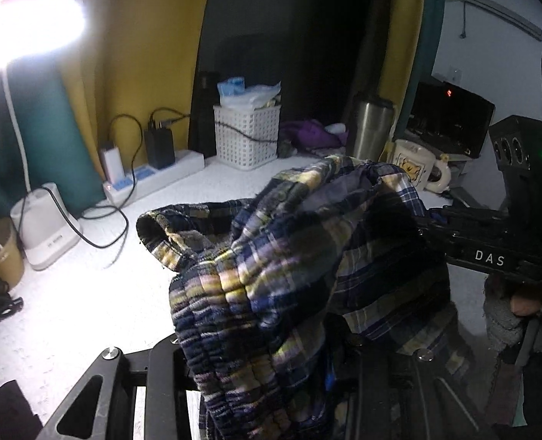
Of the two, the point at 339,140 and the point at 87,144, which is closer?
the point at 87,144

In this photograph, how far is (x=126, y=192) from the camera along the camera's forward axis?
315mm

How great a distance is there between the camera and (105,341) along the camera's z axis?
15.3 centimetres

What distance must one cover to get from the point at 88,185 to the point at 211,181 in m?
0.212

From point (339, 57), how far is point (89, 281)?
0.827 metres

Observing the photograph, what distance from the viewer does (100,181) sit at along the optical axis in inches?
12.17

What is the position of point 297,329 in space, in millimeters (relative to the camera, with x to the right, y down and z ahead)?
(9, 35, 69)

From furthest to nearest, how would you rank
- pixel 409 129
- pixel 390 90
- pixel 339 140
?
pixel 409 129
pixel 390 90
pixel 339 140

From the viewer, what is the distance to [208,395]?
0.056 meters

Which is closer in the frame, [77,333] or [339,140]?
[77,333]

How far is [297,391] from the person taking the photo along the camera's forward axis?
0.065 meters

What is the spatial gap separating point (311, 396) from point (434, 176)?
52.3 centimetres

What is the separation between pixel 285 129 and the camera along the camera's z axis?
0.525 metres

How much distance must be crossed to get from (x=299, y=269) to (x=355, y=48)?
0.845 meters

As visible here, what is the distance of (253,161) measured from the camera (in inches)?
16.57

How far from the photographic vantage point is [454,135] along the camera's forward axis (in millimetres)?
1220

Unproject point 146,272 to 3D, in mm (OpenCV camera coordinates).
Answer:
(-135, 55, 226)

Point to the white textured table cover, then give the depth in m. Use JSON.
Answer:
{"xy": [78, 288], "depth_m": 0.190}
